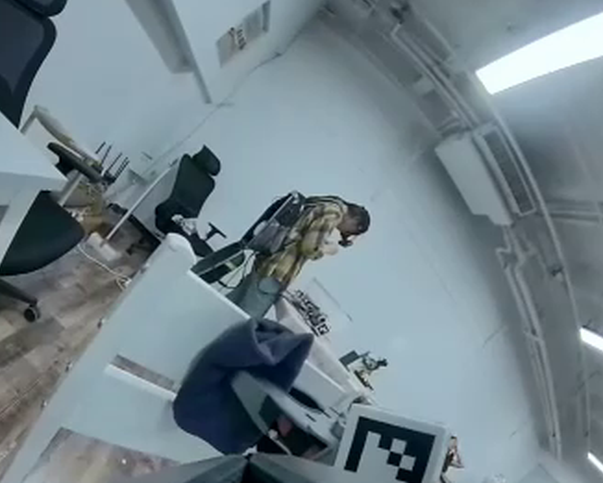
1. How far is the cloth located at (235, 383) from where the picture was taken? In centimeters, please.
21.0
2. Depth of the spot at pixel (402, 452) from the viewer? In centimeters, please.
13.3
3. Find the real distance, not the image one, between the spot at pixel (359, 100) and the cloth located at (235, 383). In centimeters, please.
312.1
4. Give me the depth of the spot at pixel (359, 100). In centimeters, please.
285.2
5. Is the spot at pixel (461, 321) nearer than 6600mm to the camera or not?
Yes
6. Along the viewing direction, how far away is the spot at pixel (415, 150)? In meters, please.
2.972
